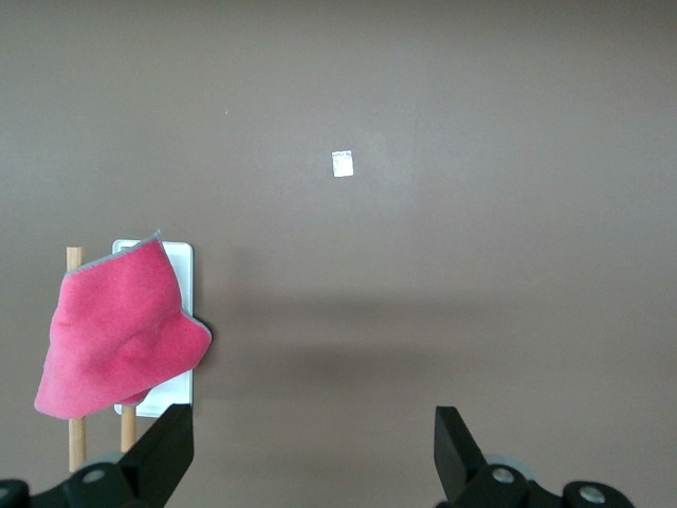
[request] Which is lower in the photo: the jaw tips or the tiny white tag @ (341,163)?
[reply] the jaw tips
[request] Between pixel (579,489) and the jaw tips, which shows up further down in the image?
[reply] pixel (579,489)
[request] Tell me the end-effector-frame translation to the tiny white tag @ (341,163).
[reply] right: 0.009 meters, then up: 0.149 meters, then forward: 0.359 meters
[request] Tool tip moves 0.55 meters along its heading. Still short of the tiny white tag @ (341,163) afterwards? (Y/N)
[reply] N
